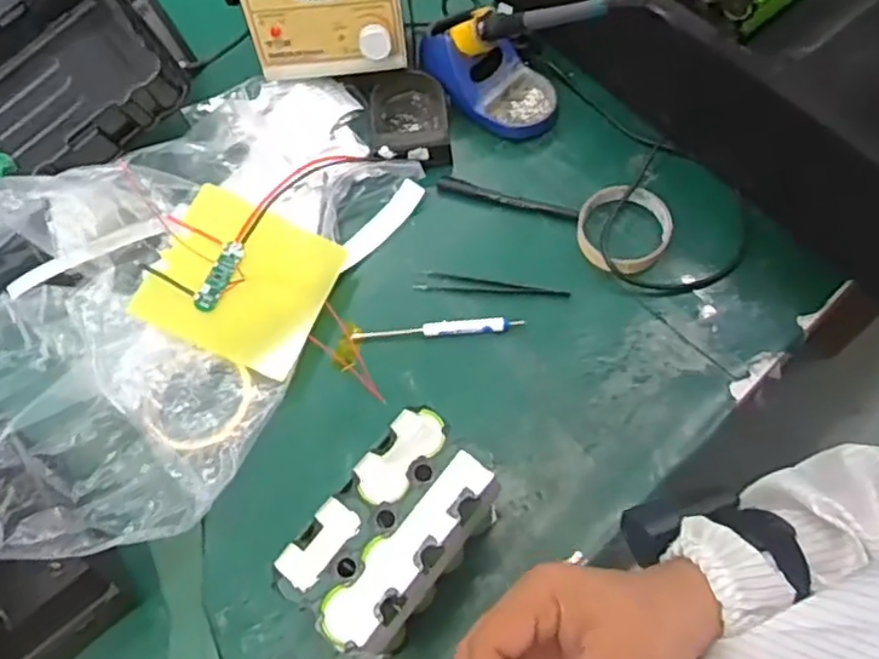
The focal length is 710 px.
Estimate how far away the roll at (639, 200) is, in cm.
63.5
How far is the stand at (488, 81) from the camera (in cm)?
69.4
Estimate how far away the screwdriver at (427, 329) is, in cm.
61.7
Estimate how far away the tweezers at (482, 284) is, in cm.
63.3
